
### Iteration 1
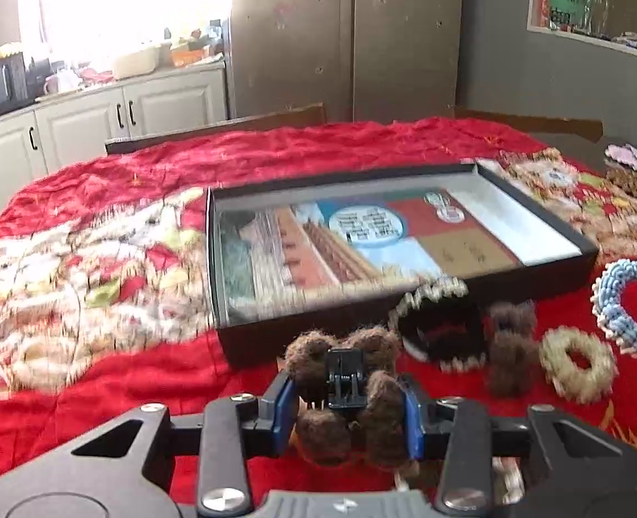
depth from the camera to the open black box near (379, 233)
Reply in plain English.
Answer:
The open black box near (379, 233) appears at a camera distance of 39.0 cm.
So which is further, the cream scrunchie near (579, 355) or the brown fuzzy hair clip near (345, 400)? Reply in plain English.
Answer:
Comparing the brown fuzzy hair clip near (345, 400) and the cream scrunchie near (579, 355), the more distant object is the cream scrunchie.

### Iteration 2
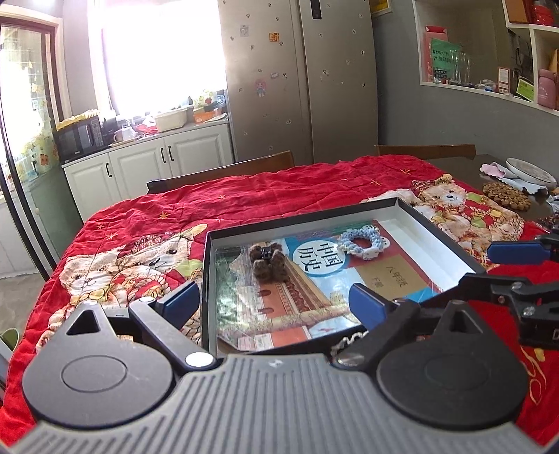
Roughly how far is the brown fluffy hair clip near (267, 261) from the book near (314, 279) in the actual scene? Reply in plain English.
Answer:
From the brown fluffy hair clip near (267, 261) to the book near (314, 279) it is 6.3 cm.
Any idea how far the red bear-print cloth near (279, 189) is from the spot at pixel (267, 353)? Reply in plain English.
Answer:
Measured point to point, the red bear-print cloth near (279, 189) and the spot at pixel (267, 353) are 41.8 cm apart.
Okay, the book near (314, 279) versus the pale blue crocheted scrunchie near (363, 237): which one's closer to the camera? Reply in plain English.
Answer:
Of the book near (314, 279) and the pale blue crocheted scrunchie near (363, 237), the camera is closer to the book.
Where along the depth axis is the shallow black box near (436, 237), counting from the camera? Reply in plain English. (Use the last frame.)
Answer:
The range from the camera to the shallow black box near (436, 237) is 31.8 cm.
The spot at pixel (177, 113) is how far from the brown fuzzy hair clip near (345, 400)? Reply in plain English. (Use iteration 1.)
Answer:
The Euclidean distance from the brown fuzzy hair clip near (345, 400) to the spot at pixel (177, 113) measures 180.3 cm.

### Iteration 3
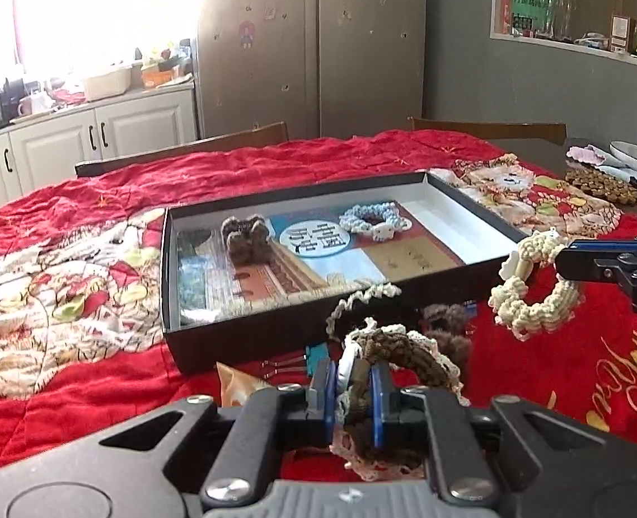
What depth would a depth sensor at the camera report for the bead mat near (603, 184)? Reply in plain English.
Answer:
The range from the camera to the bead mat near (603, 184) is 62.2 cm.
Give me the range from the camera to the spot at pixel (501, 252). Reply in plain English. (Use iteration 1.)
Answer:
The z-distance from the camera to the spot at pixel (501, 252) is 36.1 cm.

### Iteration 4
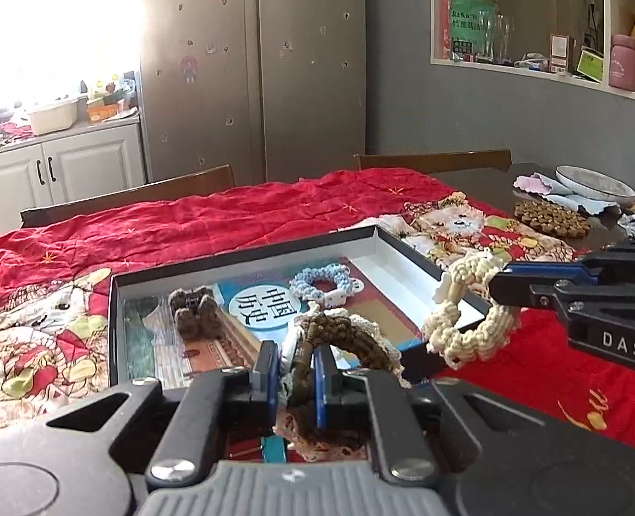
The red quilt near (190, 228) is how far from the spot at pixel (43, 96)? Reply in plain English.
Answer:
Measured in 3D, the distance from the spot at pixel (43, 96) to the red quilt near (190, 228) is 185.8 cm.
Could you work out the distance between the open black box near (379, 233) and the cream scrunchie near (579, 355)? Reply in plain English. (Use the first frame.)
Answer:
As the crow flies, the open black box near (379, 233) to the cream scrunchie near (579, 355) is 21.3 cm.
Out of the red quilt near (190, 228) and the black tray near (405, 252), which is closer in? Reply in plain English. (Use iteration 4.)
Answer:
Between the red quilt near (190, 228) and the black tray near (405, 252), the one more in the foreground is the black tray.

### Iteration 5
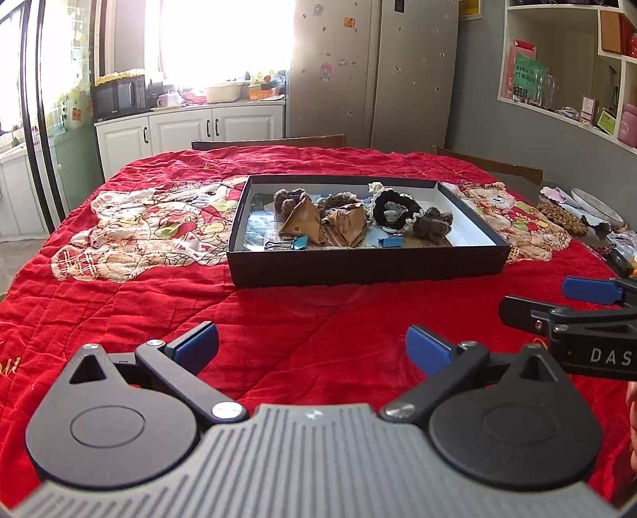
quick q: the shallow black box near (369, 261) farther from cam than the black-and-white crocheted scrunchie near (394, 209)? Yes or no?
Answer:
No
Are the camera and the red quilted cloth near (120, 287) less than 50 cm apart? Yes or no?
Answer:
Yes
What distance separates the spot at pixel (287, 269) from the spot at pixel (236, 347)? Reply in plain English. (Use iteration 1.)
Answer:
The real-world distance between the spot at pixel (287, 269) and the spot at pixel (236, 347) is approximately 10.8 cm.
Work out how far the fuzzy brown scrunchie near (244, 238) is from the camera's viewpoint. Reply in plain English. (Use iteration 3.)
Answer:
Looking through the camera, the fuzzy brown scrunchie near (244, 238) is about 38.0 cm away.
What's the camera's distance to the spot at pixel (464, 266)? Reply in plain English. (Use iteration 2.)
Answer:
The spot at pixel (464, 266) lies at roughly 26.3 cm from the camera.
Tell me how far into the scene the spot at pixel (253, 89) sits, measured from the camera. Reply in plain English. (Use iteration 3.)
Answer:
The camera sees the spot at pixel (253, 89) at a depth of 141.8 cm.
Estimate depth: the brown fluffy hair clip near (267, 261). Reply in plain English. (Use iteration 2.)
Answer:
Along the camera's viewing axis, the brown fluffy hair clip near (267, 261) is 31.0 cm out.
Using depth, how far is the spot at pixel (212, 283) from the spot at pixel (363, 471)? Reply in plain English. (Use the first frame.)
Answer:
The direct distance between the spot at pixel (212, 283) and the spot at pixel (363, 471) works out to 16.0 cm.
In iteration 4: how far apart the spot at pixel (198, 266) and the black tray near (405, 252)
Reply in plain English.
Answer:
Taking depth into account, the spot at pixel (198, 266) and the black tray near (405, 252) are 22.8 cm apart.
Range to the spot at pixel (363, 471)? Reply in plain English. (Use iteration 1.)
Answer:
Along the camera's viewing axis, the spot at pixel (363, 471) is 19.6 cm out.
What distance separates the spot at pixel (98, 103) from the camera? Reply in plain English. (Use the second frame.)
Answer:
The camera's distance to the spot at pixel (98, 103) comes out to 161.5 cm.
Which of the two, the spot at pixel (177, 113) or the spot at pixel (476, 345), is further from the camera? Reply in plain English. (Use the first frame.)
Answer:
Of the spot at pixel (177, 113) and the spot at pixel (476, 345), the one with the larger depth is the spot at pixel (177, 113).
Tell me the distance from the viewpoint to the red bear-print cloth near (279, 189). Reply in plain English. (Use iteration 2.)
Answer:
The picture puts the red bear-print cloth near (279, 189) at a depth of 57.0 cm.
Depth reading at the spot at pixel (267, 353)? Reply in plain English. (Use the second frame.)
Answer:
Measured from the camera, the spot at pixel (267, 353) is 19.4 cm away.
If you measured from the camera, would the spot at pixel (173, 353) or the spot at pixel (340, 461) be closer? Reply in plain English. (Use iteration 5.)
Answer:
Weighing the spot at pixel (173, 353) against the spot at pixel (340, 461) for camera distance, the nearer is the spot at pixel (340, 461).
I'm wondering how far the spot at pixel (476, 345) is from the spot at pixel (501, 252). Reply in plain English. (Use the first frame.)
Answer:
The spot at pixel (501, 252) and the spot at pixel (476, 345) are 13.6 cm apart.
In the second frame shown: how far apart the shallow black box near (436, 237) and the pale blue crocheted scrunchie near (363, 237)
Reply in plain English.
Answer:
The shallow black box near (436, 237) and the pale blue crocheted scrunchie near (363, 237) sit about 11.1 cm from each other.
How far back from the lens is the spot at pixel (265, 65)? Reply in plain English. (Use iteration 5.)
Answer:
The z-distance from the camera to the spot at pixel (265, 65) is 174.2 cm.
